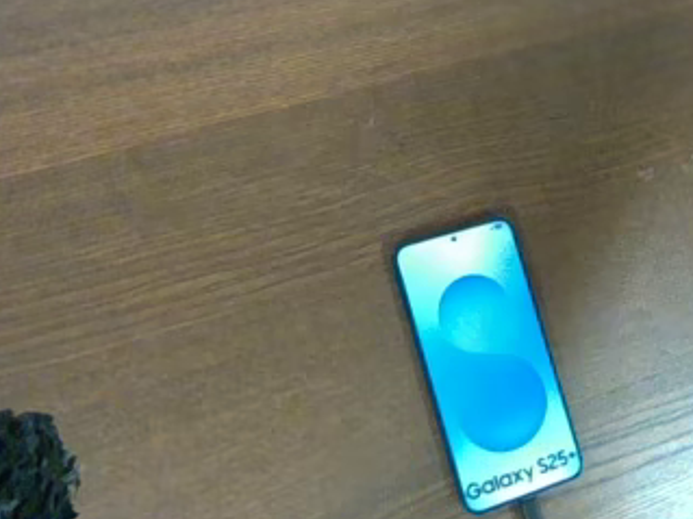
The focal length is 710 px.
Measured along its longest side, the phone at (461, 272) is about 15.6 cm.
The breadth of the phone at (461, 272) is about 7.2 cm.
